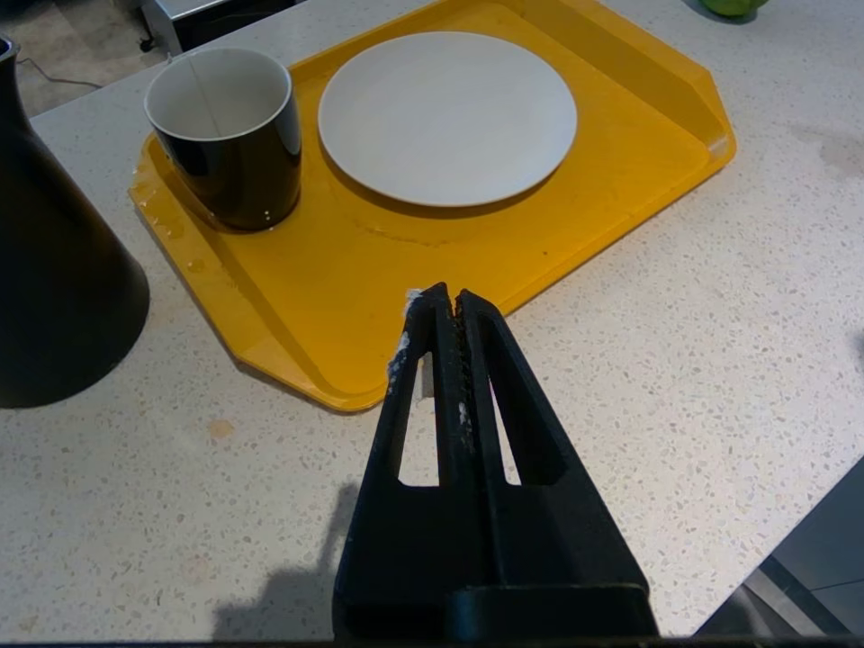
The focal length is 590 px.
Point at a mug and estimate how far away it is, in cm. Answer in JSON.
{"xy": [220, 95], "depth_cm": 41.1}
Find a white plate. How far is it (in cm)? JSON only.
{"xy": [447, 111], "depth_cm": 49.3}
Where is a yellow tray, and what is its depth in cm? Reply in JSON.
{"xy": [300, 286], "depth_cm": 41.6}
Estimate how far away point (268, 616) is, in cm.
31.2
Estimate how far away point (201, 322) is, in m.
0.406
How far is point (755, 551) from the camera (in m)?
0.322
